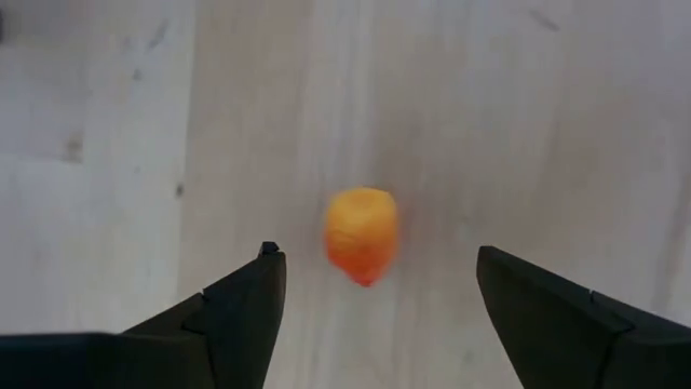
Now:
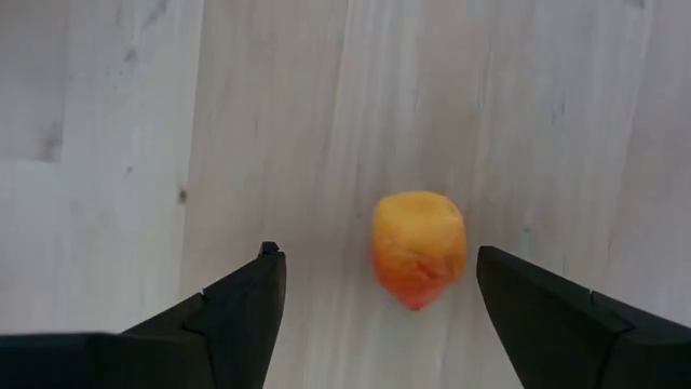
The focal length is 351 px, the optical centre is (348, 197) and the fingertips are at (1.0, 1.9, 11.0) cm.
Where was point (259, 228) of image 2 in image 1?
[242, 219]
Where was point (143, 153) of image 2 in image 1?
[146, 156]
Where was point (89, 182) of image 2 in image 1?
[104, 179]
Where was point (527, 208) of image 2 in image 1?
[463, 200]
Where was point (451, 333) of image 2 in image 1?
[399, 306]
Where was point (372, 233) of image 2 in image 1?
[327, 221]
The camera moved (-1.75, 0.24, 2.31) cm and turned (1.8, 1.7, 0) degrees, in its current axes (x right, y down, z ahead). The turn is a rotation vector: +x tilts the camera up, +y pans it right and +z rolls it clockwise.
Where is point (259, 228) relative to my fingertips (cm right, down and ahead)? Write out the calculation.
Match in image 1: (242, 219)
Lens distortion: small
Without the rotation = (242, 219) rotated by (-1.8, -1.7, 0) degrees = (230, 230)
Shift in x = 230 − 259 = -29 px
Pixels from centre = 230 − 348 = -118 px
Depth = (focal length × move right − pixels from centre × move ahead) / shift = (351 × (-1.75) − (-118) × 2.31) / (-29) = (-614.25 − (-272.58)) / (-29) = -341.67 / (-29) = 11.8 cm
Right of the camera = (x − centre x) × depth / focal length = (259 − 348) × 11.8 / 351 = -3.0 cm
Down from the camera = (y − centre y) × depth / focal length = (228 − 197) × 11.8 / 351 = 1.0 cm
From the fingertips = (right, down, depth) − fingertips = (-3.0, 1.0, 11.8) − (1.0, 1.9, 11.0) = (-4.0, -0.9, 0.8) cm
Is that point where the fingertips would close? maybe
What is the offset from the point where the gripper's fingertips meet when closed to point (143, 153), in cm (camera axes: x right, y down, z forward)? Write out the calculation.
Match in image 1: (146, 156)
Lens distortion: small
Without the rotation = (146, 156) rotated by (-1.8, -1.7, 0) degrees = (133, 167)
Shift in y = 167 − 153 = 14 px
Pixels from centre = 167 − 197 = -30 px
Depth = (focal length × move down − pixels from centre × move ahead) / shift = (351 × 0.24 − (-30) × 2.31) / 14 = (84.24 − (-69.3)) / 14 = 153.54 / 14 = 11.0 cm
Right of the camera = (x − centre x) × depth / focal length = (143 − 348) × 11.0 / 351 = -6.4 cm
Down from the camera = (y − centre y) × depth / focal length = (153 − 197) × 11.0 / 351 = -1.4 cm
From the fingertips = (right, down, depth) − fingertips = (-6.4, -1.4, 11.0) − (1.0, 1.9, 11.0) = (-7.4, -3.3, 0.0) cm
Is that point where the fingertips would close? no
